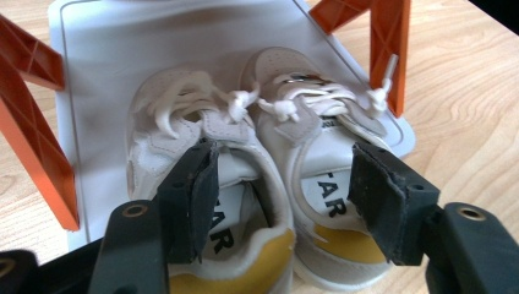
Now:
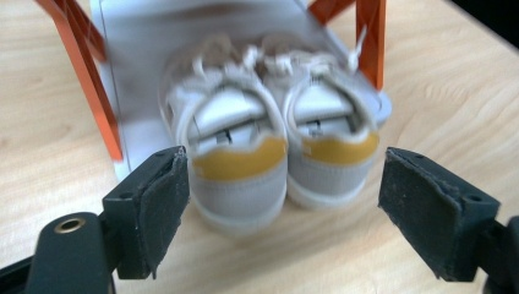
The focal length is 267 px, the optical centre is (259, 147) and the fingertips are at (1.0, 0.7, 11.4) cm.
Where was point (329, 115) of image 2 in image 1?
[345, 167]
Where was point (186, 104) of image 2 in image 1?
[151, 175]
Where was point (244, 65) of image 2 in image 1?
[230, 115]
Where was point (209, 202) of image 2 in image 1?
out of view
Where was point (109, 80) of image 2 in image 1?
[67, 115]
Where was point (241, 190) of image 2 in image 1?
out of view
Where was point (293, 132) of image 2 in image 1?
[300, 208]
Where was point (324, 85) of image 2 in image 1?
[339, 126]
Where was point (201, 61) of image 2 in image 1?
[169, 114]
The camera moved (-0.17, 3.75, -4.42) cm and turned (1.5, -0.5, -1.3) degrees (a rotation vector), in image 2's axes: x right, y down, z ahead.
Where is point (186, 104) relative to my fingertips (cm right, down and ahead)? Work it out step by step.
Match in image 1: (151, 175)
Lens distortion: small
Corrected for the turn = (151, 175) rotated by (-1.5, 0.5, 1.3) degrees = (153, 180)
Parallax in y = 180 - 104 = 76 px
Pixels from centre = 180 - 147 = 33 px
Depth = (focal length * move down - pixels from centre * move ahead) / parallax = (267 * 3.75 - 33 * (-4.42)) / 76 = (1001.25 - (-145.86)) / 76 = 1147.11 / 76 = 15.1 cm
Right of the camera = (x - centre x) * depth / focal length = (186 - 259) * 15.1 / 267 = -4.1 cm
Down from the camera = (y - centre y) * depth / focal length = (104 - 147) * 15.1 / 267 = -2.4 cm
Offset = (right, down, depth) - fingertips = (-4.1, -2.4, 15.1) - (1.0, 0.7, 11.4) = (-5.1, -3.1, 3.7) cm
Would closing now pinch that exact spot? no
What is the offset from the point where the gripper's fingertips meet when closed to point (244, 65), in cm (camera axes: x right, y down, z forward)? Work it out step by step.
Match in image 1: (230, 115)
Lens distortion: small
Corrected for the turn = (230, 115) rotated by (-1.5, 0.5, 1.3) degrees = (233, 121)
Parallax in y = 121 - 65 = 56 px
Pixels from centre = 121 - 147 = -26 px
Depth = (focal length * move down - pixels from centre * move ahead) / parallax = (267 * 3.75 - (-26) * (-4.42)) / 56 = (1001.25 - 114.92) / 56 = 886.33 / 56 = 15.8 cm
Right of the camera = (x - centre x) * depth / focal length = (244 - 259) * 15.8 / 267 = -0.9 cm
Down from the camera = (y - centre y) * depth / focal length = (65 - 147) * 15.8 / 267 = -4.9 cm
Offset = (right, down, depth) - fingertips = (-0.9, -4.9, 15.8) - (1.0, 0.7, 11.4) = (-1.9, -5.6, 4.4) cm
Would closing now pinch that exact spot? no
